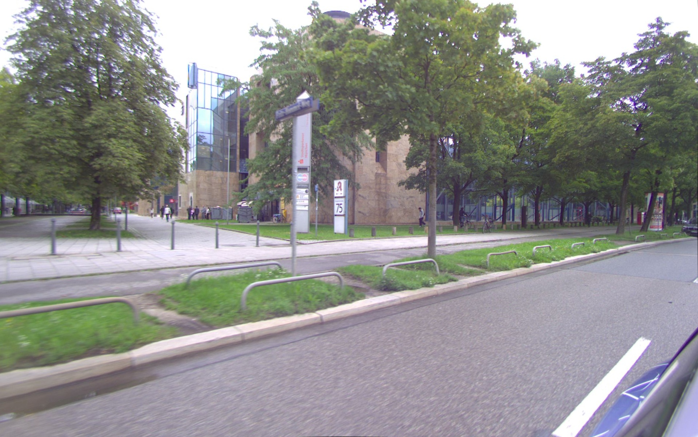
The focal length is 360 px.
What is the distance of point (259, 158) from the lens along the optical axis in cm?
2482

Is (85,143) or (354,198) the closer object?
(85,143)

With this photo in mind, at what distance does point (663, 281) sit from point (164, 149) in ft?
63.0

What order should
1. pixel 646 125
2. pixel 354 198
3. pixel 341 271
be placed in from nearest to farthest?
pixel 341 271 < pixel 646 125 < pixel 354 198

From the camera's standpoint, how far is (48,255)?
29.5 ft

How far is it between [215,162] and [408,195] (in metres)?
27.1

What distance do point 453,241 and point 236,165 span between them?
3860cm

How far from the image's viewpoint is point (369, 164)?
34987mm

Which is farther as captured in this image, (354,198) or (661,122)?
(354,198)

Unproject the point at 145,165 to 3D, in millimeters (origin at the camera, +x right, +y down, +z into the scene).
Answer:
(-9529, -2264, 17260)

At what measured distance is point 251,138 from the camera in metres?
47.4

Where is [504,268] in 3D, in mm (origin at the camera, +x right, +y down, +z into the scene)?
(4147, 1341, 9380)

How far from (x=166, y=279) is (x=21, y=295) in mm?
2040

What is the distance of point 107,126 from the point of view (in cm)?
1570

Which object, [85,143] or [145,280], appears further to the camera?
[85,143]

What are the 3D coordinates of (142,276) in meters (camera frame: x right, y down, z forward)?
(-3.97, 1.17, 7.09)

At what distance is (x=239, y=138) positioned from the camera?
161ft

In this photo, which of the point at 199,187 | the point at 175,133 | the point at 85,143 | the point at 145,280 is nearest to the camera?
the point at 145,280

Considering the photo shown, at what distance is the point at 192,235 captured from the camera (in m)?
18.8

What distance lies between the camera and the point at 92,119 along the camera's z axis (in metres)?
15.0

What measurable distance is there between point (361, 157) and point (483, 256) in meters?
25.1

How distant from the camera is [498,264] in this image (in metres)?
9.57

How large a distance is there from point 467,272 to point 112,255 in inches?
355
